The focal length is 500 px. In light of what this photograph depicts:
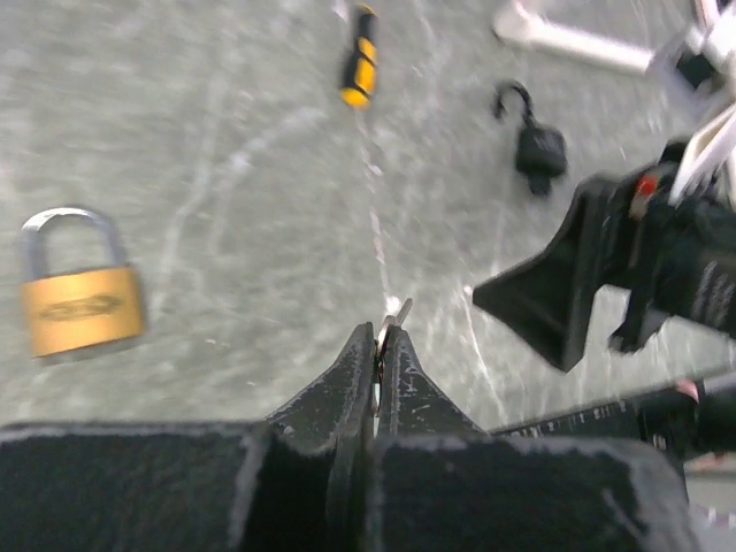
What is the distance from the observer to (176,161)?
40.4 cm

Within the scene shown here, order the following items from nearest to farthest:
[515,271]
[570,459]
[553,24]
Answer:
1. [570,459]
2. [515,271]
3. [553,24]

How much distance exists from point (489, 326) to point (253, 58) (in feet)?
1.062

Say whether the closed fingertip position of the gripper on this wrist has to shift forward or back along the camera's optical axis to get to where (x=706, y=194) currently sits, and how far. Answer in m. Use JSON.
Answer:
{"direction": "forward", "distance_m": 0.078}

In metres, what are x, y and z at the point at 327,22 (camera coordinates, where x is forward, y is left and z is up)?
(0.473, 0.038, 0.239)

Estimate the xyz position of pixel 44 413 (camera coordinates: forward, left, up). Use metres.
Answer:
(0.346, 0.216, -0.092)

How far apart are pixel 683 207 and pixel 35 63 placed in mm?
441

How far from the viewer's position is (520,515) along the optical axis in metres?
0.030

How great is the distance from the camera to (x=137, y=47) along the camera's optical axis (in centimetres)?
41.0

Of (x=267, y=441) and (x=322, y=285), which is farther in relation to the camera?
(x=322, y=285)

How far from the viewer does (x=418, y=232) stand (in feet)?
1.526

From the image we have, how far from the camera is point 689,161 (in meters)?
0.214

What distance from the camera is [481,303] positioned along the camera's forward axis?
296mm

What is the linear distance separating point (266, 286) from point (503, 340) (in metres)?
0.230

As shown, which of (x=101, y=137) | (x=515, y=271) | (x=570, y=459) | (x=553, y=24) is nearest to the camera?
(x=570, y=459)

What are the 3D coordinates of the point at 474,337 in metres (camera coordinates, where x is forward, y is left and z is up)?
(0.465, -0.101, -0.058)

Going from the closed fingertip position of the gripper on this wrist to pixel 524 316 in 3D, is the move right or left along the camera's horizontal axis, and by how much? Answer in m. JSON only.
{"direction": "right", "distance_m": 0.083}

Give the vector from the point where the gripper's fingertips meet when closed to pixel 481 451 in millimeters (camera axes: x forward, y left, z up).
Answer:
(-116, -2, 7)

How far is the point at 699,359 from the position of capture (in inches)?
22.19

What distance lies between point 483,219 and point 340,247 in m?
0.154

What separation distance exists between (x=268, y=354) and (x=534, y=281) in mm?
226

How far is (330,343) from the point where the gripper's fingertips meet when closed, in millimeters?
274

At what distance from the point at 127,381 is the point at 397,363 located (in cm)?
31.6

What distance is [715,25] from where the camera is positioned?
0.635 ft

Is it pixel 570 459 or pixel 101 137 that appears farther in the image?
pixel 101 137

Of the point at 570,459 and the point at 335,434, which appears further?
the point at 335,434

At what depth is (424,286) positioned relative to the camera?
1.500ft
